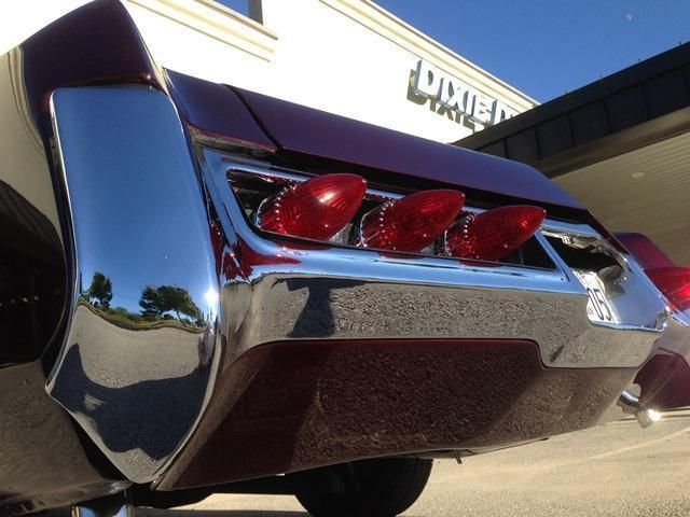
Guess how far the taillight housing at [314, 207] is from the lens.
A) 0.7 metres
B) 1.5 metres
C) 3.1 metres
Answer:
B)
